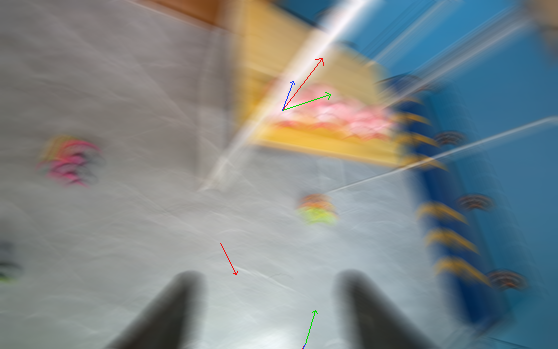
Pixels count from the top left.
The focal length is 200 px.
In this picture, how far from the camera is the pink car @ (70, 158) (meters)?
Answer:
Roughly 0.222 metres
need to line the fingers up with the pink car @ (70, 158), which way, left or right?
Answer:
Left
